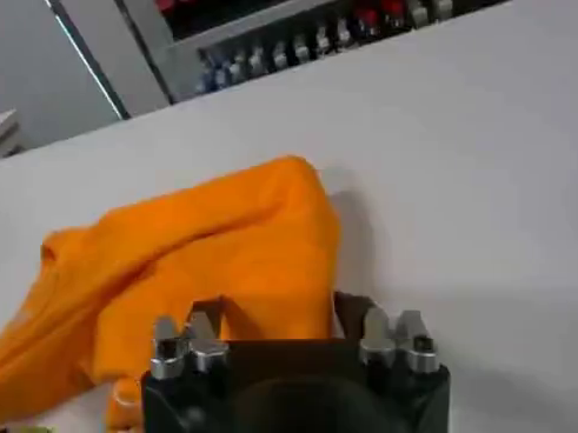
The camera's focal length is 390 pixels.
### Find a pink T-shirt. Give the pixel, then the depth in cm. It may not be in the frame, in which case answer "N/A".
N/A

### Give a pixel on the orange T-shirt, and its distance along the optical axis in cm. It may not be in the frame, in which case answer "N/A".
[210, 259], 26 centimeters

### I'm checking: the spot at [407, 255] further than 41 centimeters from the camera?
No.

